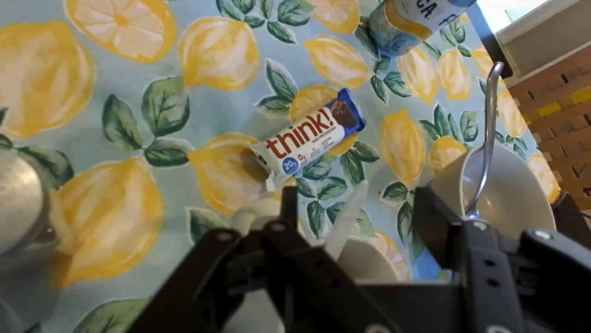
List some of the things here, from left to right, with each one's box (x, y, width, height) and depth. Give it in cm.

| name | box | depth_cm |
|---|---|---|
| silver metal lid jar | [0, 150, 49, 107] | 11.9 |
| white cup | [429, 145, 126, 94] | 37.8 |
| metal spoon | [465, 62, 39, 156] | 33.0 |

